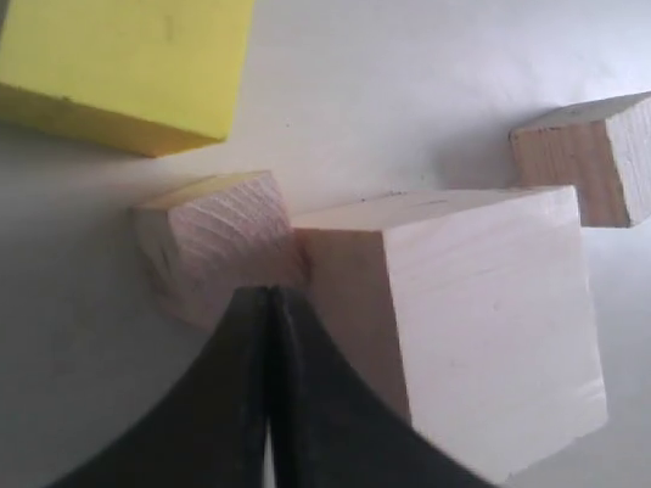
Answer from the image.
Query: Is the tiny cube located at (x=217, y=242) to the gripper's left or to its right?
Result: left
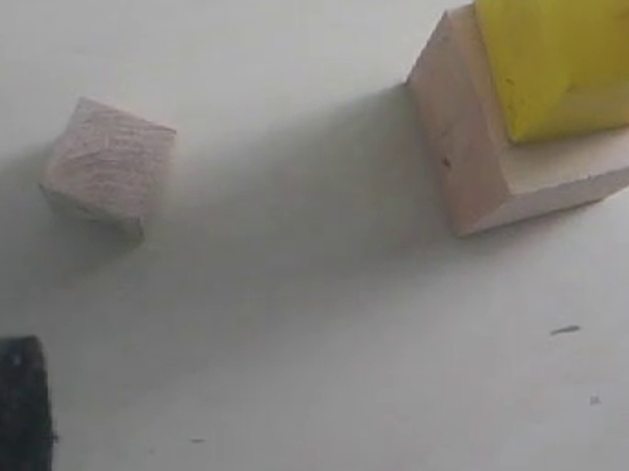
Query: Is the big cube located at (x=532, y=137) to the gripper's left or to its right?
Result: right
